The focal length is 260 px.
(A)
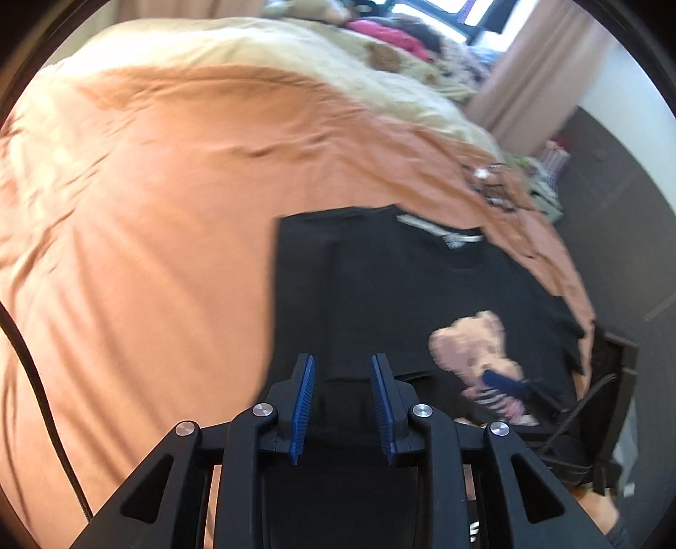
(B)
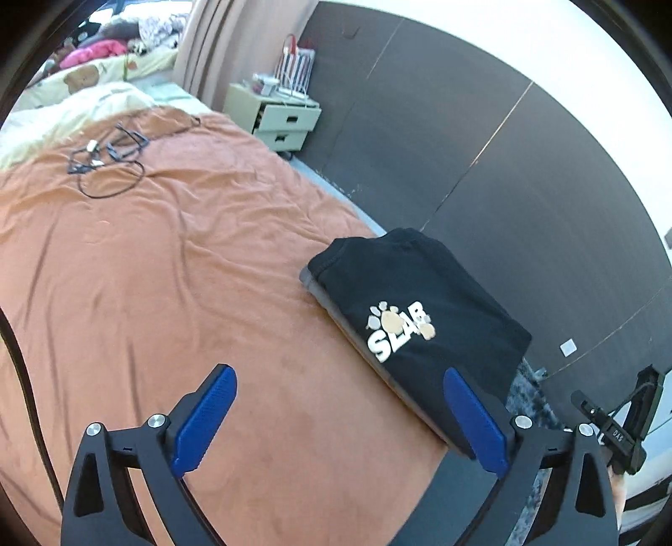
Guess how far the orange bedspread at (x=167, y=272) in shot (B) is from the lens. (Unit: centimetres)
28.7
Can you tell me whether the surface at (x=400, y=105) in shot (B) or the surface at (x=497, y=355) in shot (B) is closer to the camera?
surface at (x=497, y=355) in shot (B)
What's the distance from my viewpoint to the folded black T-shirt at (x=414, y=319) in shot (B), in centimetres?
33.6
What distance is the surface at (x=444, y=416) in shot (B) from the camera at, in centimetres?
26.9
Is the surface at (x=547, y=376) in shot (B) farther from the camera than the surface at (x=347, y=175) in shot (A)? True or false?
true
